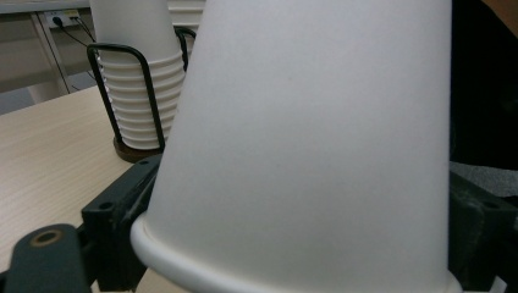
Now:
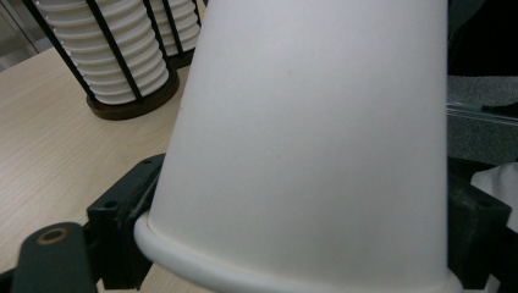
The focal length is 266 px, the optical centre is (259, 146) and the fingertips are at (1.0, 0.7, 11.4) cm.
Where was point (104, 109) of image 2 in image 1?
[128, 152]
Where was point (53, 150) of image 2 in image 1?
[73, 183]
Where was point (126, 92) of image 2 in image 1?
[152, 140]
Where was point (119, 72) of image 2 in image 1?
[150, 122]
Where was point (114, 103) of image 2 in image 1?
[138, 148]
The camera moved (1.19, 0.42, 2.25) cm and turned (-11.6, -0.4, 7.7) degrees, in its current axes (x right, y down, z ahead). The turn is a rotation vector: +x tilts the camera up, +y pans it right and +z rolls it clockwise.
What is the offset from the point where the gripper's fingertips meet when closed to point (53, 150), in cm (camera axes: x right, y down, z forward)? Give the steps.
In image 1: (73, 183)
Lens distortion: small
Without the rotation = (73, 183) rotated by (11.6, 0.4, -7.7) degrees = (82, 153)
Disparity in x = 82 - 53 = 29 px
Pixels from centre = 82 - 259 = -177 px
Depth = (focal length * move right - pixels from centre * move ahead) / disparity = (266 * 1.19 - (-177) * 2.25) / 29 = (316.54 - (-398.25)) / 29 = 714.79 / 29 = 24.6 cm
Right of the camera: about -19.3 cm
Down from the camera: about 0.4 cm
Offset = (right, down, depth) - fingertips = (-19.3, 0.4, 24.6) - (1.0, 0.7, 11.4) = (-20.3, -0.3, 13.2) cm
Between the fingers? no
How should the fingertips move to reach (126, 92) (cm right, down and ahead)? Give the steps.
In image 1: (152, 140)
Lens distortion: small
Without the rotation = (152, 140) rotated by (11.6, 0.4, -7.7) degrees = (149, 100)
Disparity in x = 149 - 126 = 23 px
Pixels from centre = 149 - 259 = -110 px
Depth = (focal length * move right - pixels from centre * move ahead) / disparity = (266 * 1.19 - (-110) * 2.25) / 23 = (316.54 - (-247.5)) / 23 = 564.04 / 23 = 24.5 cm
Right of the camera = (x - centre x) * depth / focal length = (126 - 259) * 24.5 / 266 = -12.2 cm
Down from the camera = (y - centre y) * depth / focal length = (92 - 146) * 24.5 / 266 = -5.0 cm
Offset = (right, down, depth) - fingertips = (-12.2, -5.0, 24.5) - (1.0, 0.7, 11.4) = (-13.2, -5.7, 13.1) cm
Between the fingers? no
